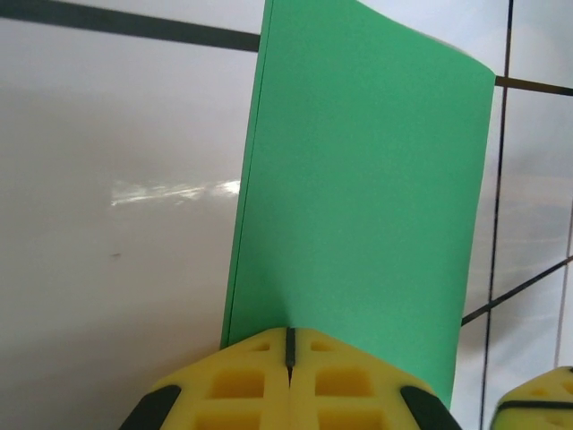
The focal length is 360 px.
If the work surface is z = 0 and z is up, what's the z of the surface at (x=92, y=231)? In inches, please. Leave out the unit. 0.0
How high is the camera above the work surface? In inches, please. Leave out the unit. 2.9
